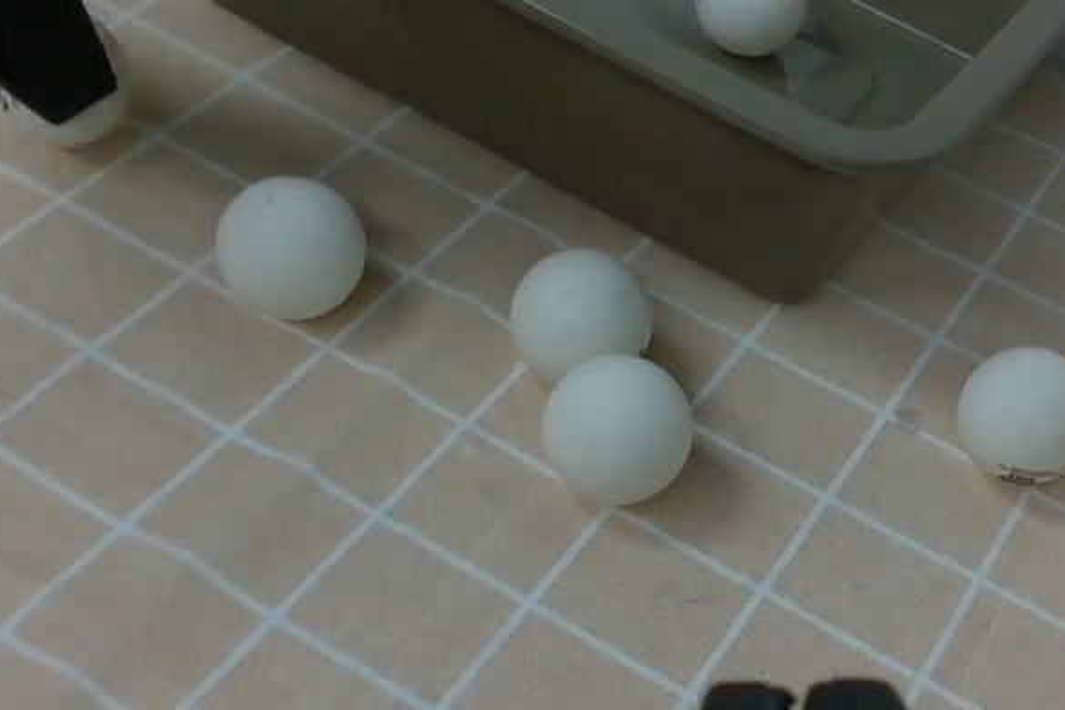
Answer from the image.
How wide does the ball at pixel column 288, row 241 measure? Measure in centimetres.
4.0 centimetres.

